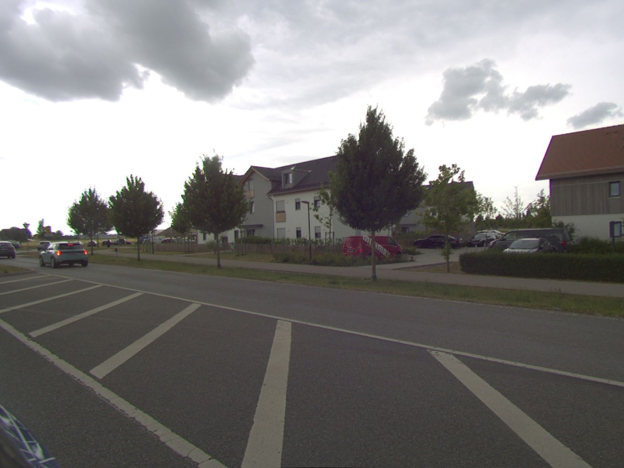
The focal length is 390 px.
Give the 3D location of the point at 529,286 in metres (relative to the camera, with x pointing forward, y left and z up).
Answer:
(14.49, -8.23, -1.92)

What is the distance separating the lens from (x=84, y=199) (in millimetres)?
40873

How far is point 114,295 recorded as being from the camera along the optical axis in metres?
10.9

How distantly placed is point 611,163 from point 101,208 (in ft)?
151

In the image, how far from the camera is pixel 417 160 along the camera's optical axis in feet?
50.8

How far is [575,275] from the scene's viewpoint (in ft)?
51.9

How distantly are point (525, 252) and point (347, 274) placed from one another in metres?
8.46

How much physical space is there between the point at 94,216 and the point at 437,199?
3507cm

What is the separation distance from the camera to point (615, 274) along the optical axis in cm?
1491

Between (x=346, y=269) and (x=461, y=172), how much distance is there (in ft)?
27.0

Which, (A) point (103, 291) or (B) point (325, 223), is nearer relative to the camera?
(A) point (103, 291)

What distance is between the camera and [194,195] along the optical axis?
76.7ft

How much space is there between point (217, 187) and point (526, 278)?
17.1m

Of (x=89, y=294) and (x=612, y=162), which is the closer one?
(x=89, y=294)

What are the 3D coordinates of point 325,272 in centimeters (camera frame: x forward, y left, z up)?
(2184, -74, -210)

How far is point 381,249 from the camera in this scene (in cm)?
2706

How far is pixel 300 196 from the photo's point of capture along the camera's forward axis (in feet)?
130

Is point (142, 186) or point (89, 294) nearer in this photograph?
point (89, 294)

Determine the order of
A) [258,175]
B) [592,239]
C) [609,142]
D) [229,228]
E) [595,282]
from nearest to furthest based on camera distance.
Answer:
[595,282] < [229,228] < [592,239] < [609,142] < [258,175]

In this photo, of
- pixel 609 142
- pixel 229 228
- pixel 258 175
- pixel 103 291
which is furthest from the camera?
pixel 258 175

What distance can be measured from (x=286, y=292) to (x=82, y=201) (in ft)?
123

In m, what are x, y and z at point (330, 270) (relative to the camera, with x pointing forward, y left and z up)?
(22.76, -1.11, -2.07)

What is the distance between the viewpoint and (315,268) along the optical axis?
24256 mm
